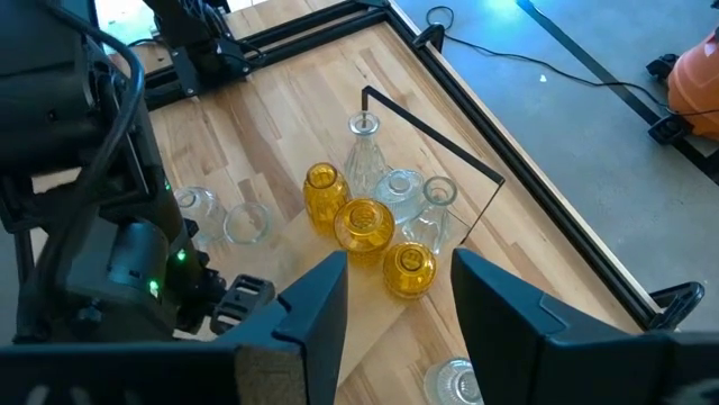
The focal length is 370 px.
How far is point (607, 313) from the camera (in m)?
0.504
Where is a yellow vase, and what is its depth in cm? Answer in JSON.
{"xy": [326, 190], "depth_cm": 42.8}
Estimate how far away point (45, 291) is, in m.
0.169
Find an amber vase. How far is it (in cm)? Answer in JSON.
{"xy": [363, 219], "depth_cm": 41.8}
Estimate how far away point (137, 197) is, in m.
0.214
